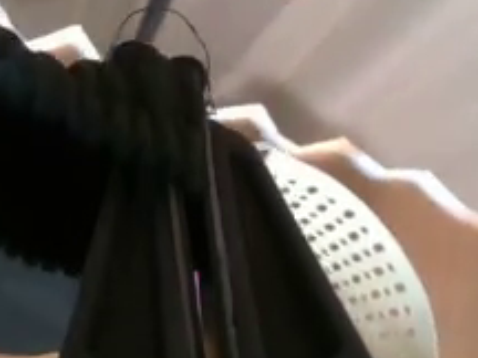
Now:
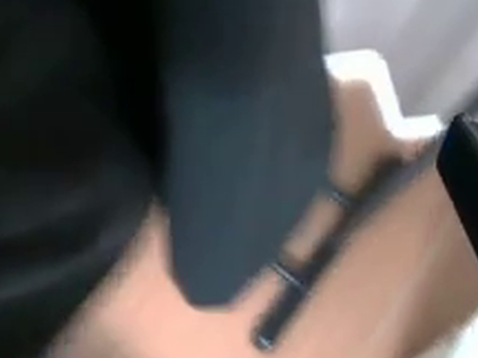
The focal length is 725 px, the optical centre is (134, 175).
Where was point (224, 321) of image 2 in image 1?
hidden
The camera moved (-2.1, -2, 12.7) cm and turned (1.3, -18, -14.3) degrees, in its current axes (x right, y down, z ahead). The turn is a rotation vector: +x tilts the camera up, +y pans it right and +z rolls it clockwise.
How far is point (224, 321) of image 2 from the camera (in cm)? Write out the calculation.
In image 1: hidden, so can't triangulate
Depth ≈ 116.4 cm
